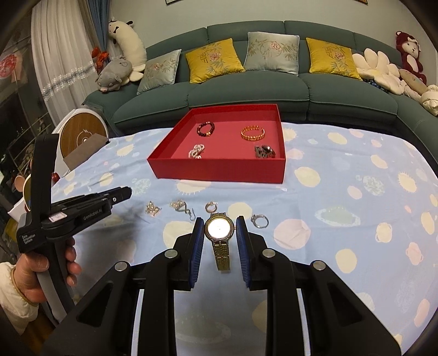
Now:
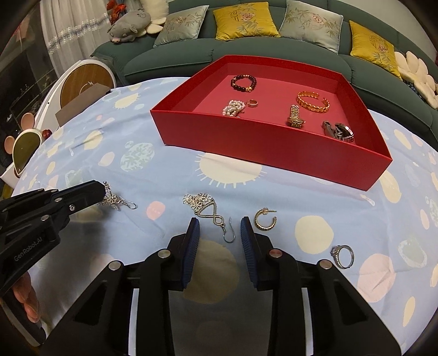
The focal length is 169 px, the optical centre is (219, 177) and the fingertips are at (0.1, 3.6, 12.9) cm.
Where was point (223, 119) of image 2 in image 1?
[189, 160]
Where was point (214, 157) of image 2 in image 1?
[185, 181]
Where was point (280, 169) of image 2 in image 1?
[222, 181]
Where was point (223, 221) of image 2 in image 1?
[190, 211]
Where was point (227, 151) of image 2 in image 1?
[192, 177]
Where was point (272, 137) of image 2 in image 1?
[218, 165]
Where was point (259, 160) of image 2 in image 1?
[209, 178]
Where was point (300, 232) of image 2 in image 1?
[230, 211]
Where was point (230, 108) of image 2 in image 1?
[193, 151]
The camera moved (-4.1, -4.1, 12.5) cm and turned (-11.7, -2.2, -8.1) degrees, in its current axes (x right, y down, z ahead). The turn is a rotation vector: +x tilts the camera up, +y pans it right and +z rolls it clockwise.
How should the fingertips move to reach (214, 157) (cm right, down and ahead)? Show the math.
Match in image 1: (185, 181)
Lens distortion: small
Without the rotation = (185, 181) rotated by (11.7, 2.2, 8.1) degrees = (193, 142)
Disparity in x = 193 - 214 = -21 px
Pixels from centre = 193 - 219 = -26 px
Depth = (focal length * move right - pixels from centre * move ahead) / disparity = (169 * (-4.1) - (-26) * 12.5) / (-21) = (-692.9 - (-325)) / (-21) = -367.9 / (-21) = 17.5 cm
Right of the camera = (x - centre x) * depth / focal length = (214 - 219) * 17.5 / 169 = -0.5 cm
Down from the camera = (y - centre y) * depth / focal length = (157 - 177) * 17.5 / 169 = -2.1 cm
Offset = (right, down, depth) - fingertips = (-0.5, -2.1, 17.5) - (0.1, 3.6, 12.9) = (-0.6, -5.7, 4.6) cm
Between the fingers? no
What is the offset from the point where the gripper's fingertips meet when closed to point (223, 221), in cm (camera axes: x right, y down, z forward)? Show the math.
Match in image 1: (190, 211)
Lens distortion: small
Without the rotation = (190, 211) rotated by (11.7, 2.2, 8.1) degrees = (195, 172)
Disparity in y = 172 - 221 = -49 px
Pixels from centre = 172 - 177 = -5 px
Depth = (focal length * move down - pixels from centre * move ahead) / disparity = (169 * (-4.1) - (-5) * 12.5) / (-49) = (-692.9 - (-62.5)) / (-49) = -630.4 / (-49) = 12.9 cm
Right of the camera = (x - centre x) * depth / focal length = (223 - 219) * 12.9 / 169 = 0.3 cm
Down from the camera = (y - centre y) * depth / focal length = (221 - 177) * 12.9 / 169 = 3.4 cm
Offset = (right, down, depth) - fingertips = (0.3, 3.4, 12.9) - (0.1, 3.6, 12.9) = (0.2, -0.2, 0.0) cm
Between the fingers? yes
